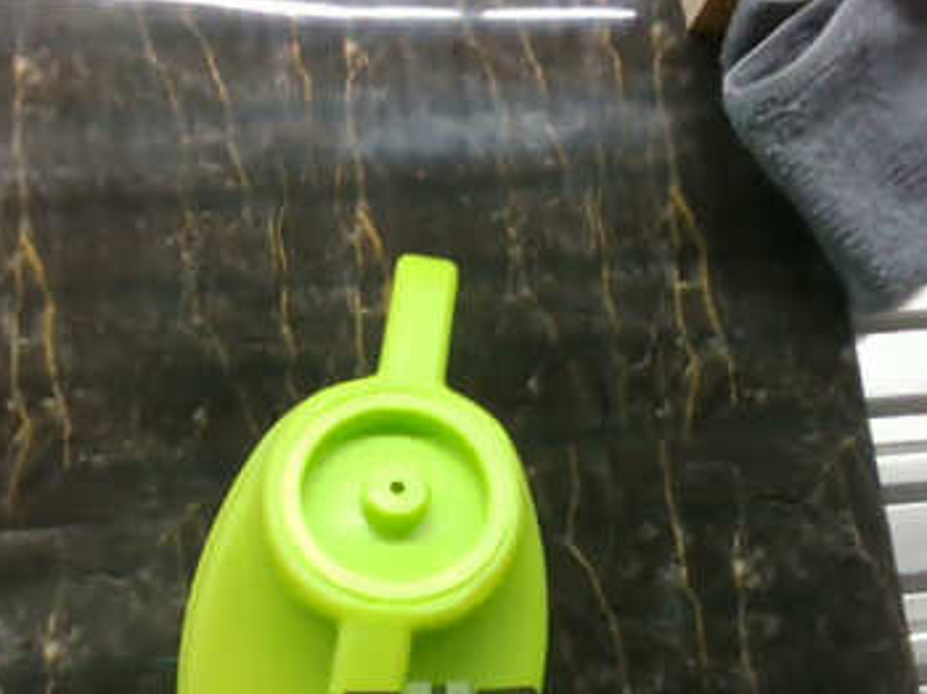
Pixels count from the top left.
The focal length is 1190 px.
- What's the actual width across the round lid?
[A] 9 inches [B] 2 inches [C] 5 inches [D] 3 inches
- [D]
